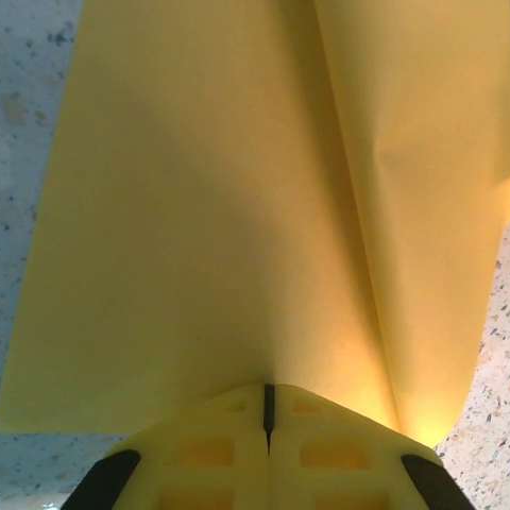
Find the gripper displacement, left-right and up-down in the camera view, that aligns it with the paper @ column 222, row 214. No need to be exact. left by 9 millimeters, up by 44 millimeters
Estimate the distance from the camera to the paper @ column 222, row 214. No need to be exact. 77 millimeters
